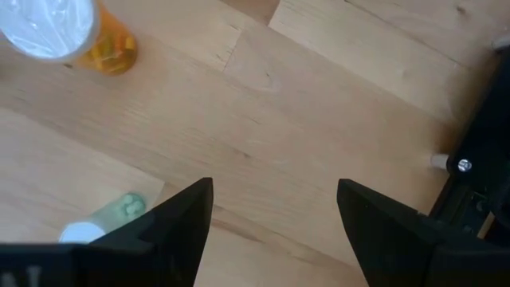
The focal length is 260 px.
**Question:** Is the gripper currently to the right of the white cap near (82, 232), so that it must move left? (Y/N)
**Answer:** Y

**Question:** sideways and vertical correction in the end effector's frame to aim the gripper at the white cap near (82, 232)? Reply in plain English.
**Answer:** In the tool frame, pointing the fingers straight at the white cap near (82, 232) calls for a shift of 0.104 meters left and 0.038 meters down.

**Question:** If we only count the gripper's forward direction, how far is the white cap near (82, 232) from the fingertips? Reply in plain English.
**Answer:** Along where the gripper points, the separation between its tips and the white cap near (82, 232) is 0.017 meters.

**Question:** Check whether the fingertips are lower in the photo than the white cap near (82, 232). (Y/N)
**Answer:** N.

